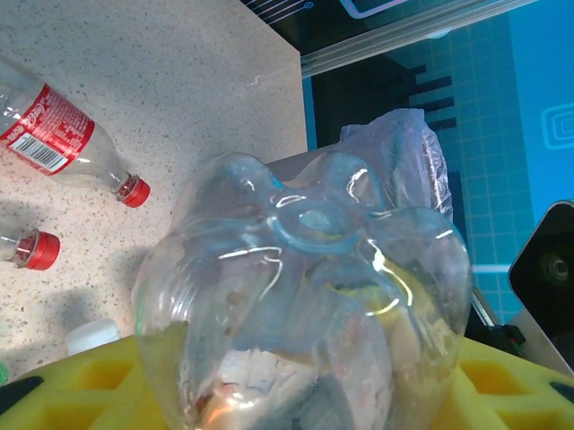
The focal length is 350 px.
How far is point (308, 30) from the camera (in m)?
0.731
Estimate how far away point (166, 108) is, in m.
0.441
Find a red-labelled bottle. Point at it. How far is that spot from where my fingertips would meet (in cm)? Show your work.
Where the fingertips would meet: at (291, 342), depth: about 9.3 cm
Red-labelled bottle: at (48, 133), depth: about 26.3 cm
Forward = object depth - fingertip depth = 26.3 - 9.3 = 17.0 cm
Right of the fingertips: about -18.2 cm
Down from the fingertips: about -9.6 cm
Total distance = sqrt(forward^2 + right^2 + down^2) = sqrt(17.0^2 + (-18.2)^2 + (-9.6)^2) = 26.7 cm
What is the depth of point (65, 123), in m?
0.270
